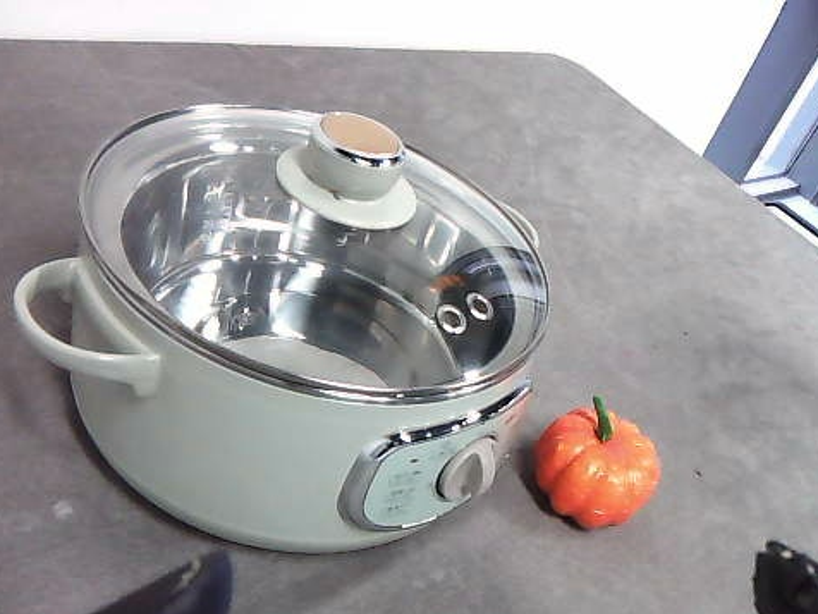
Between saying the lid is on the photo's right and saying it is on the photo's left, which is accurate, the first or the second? the second
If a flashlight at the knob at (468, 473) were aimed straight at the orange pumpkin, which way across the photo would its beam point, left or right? right
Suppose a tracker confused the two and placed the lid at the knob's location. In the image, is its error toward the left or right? right
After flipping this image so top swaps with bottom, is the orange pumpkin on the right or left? right
